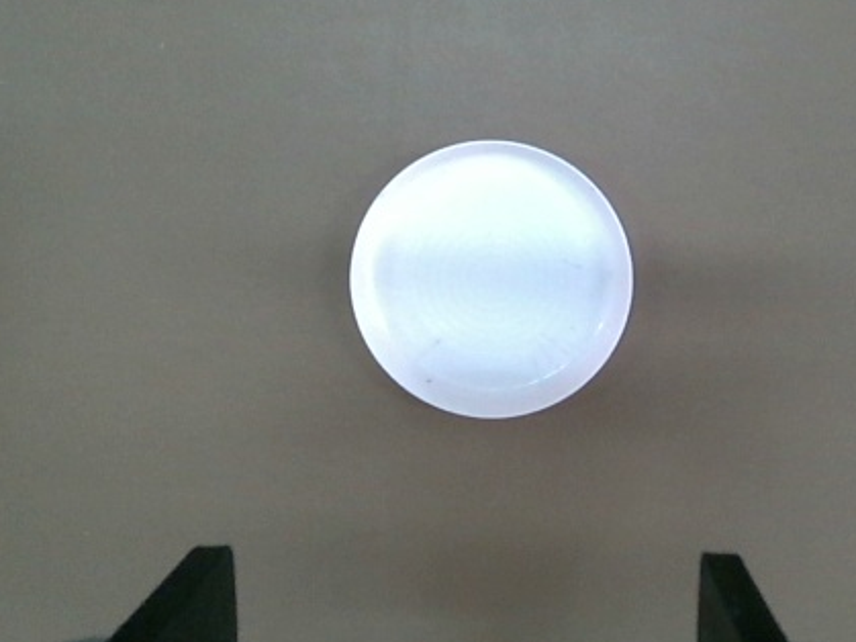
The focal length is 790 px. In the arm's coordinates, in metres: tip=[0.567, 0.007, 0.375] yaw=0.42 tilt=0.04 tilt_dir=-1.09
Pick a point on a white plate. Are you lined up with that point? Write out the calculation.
White plate: pixel (491, 281)
Where the gripper would land: (503, 284)
Gap right in the image: about -0.008 m
Gap up in the image: about 0.002 m
Image right, in the arm's axes = (cos(yaw), sin(yaw)) = (cos(0.42), sin(0.42)) = (0.913, 0.408)
Image up, in the arm's axes = (-sin(yaw), cos(yaw)) = (-0.408, 0.913)
Move = gap right * image right + gap up * image up = -0.008 * (0.913, 0.408) + 0.002 * (-0.408, 0.913) = (-0.008, -0.001) m
Goal = tip + move = (0.567, 0.007) + (-0.008, -0.001) = (0.559, 0.006) m
Distance to move = sqrt((-0.008)^2 + (-0.001)^2) = 0.008 m
Lined up (within 0.02 m)? 0.008 < 0.02, so yes
